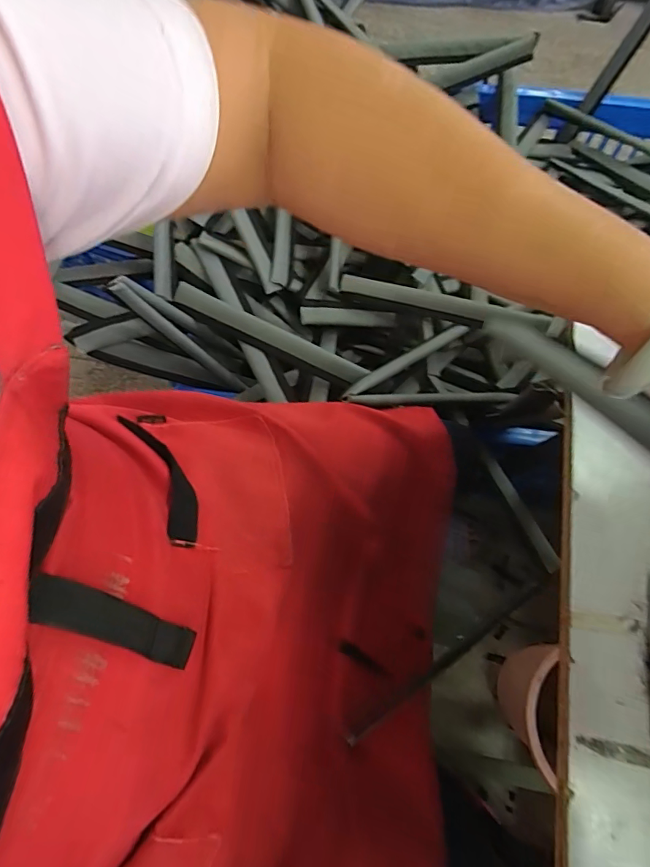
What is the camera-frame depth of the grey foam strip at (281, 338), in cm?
58.6
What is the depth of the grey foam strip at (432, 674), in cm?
50.2
